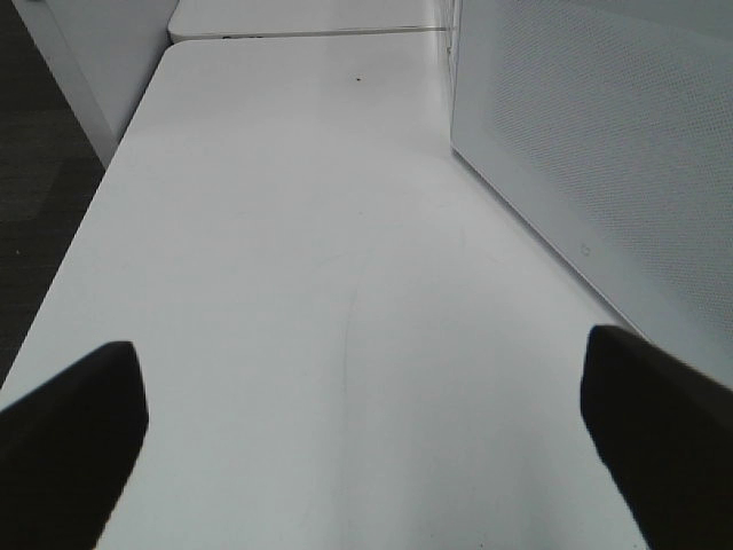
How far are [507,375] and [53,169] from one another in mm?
1573

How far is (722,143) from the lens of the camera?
27.8 cm

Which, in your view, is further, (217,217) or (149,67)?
(149,67)

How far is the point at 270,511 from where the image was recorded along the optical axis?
13.52 inches

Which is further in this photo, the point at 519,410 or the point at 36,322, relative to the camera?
the point at 36,322

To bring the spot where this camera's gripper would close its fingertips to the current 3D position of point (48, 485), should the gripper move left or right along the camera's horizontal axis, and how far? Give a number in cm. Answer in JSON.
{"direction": "left", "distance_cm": 4.9}

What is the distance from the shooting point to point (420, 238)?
1.566 feet

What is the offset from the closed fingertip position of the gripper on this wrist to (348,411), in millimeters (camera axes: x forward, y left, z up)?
(260, 11, -77)

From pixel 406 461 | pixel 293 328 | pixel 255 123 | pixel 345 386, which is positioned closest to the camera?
pixel 406 461

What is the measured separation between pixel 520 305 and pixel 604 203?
3.86 inches

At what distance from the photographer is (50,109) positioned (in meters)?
1.780

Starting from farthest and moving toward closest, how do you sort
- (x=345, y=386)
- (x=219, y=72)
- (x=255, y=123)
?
(x=219, y=72)
(x=255, y=123)
(x=345, y=386)

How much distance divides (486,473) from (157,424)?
0.218m

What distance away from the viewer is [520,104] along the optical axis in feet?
1.359

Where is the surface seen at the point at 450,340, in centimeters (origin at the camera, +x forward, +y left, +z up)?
(41.1, -6.3, -6.6)

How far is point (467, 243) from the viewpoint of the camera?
1.542 ft

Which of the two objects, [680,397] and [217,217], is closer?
[680,397]

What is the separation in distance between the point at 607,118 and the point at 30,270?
1385mm

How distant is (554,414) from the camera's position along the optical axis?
0.371m

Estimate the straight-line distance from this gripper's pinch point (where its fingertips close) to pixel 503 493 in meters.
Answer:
0.262

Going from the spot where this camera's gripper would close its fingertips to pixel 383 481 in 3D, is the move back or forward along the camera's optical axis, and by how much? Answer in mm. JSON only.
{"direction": "forward", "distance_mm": 229}

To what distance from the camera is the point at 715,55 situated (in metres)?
0.264

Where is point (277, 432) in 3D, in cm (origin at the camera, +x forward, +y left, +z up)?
(37.6, 5.7, -12.1)

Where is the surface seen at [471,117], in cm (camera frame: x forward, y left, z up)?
(48.7, -9.2, 11.4)

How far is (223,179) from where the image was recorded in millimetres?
545

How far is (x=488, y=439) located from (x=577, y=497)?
0.059 m

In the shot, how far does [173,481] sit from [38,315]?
0.190 meters
